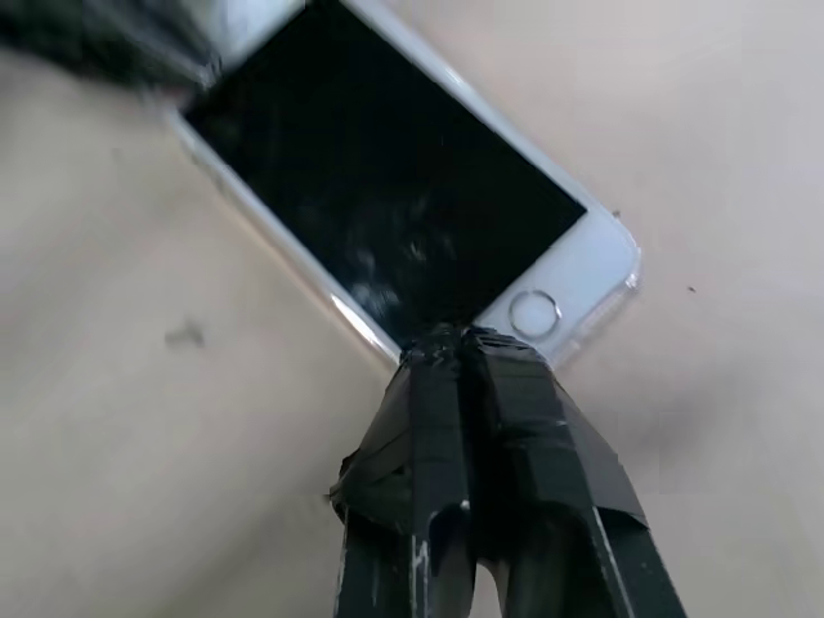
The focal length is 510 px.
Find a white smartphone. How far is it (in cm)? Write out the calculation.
Pixel: (421, 213)
Opposite edges: (257, 50), (564, 350)
Span in pixels = sqrt((564 - 257)**2 + (350 - 50)**2) = 429 px
True span ~ 10.1 cm
Depth = focal length * true span / span in pixels = 510 * 10.1 / 429 = 12.0 cm
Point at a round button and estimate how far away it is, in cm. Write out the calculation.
Pixel: (533, 309)
Opposite edges: (515, 296), (552, 333)
Span in pixels = sqrt((552 - 515)**2 + (333 - 296)**2) = 52 px
True span ~ 1.1 cm
Depth = focal length * true span / span in pixels = 510 * 1.1 / 52 = 10.8 cm
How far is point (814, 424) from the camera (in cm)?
10.2
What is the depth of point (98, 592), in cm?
9.3
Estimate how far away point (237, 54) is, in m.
0.123
